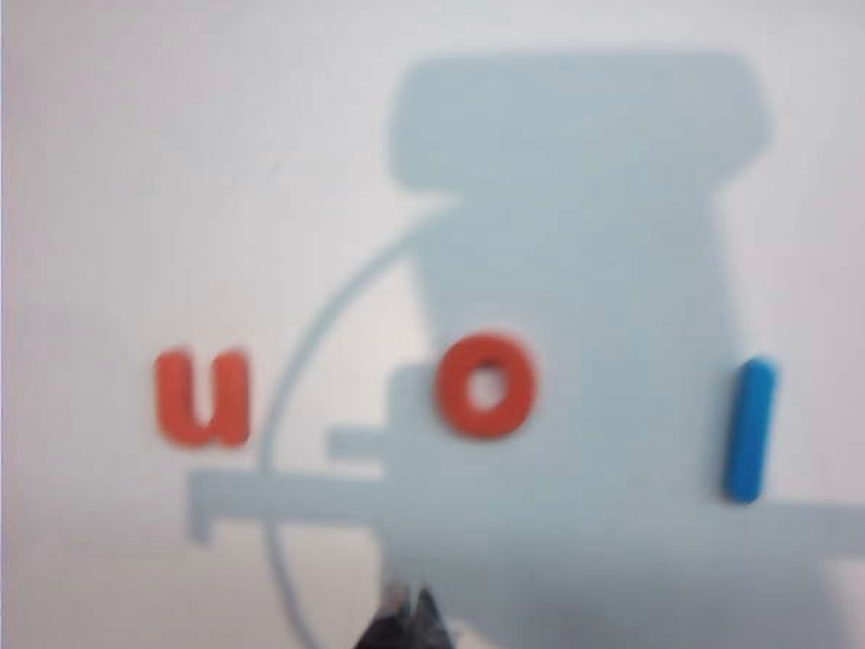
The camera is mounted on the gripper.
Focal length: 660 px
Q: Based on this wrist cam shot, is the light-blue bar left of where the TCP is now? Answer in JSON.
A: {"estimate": false}
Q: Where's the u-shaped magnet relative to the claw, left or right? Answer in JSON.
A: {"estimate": "left"}
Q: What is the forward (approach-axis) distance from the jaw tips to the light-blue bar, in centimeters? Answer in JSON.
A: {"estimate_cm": 5.9}
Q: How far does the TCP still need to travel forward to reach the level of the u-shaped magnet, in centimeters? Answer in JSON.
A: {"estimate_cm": 7.0}
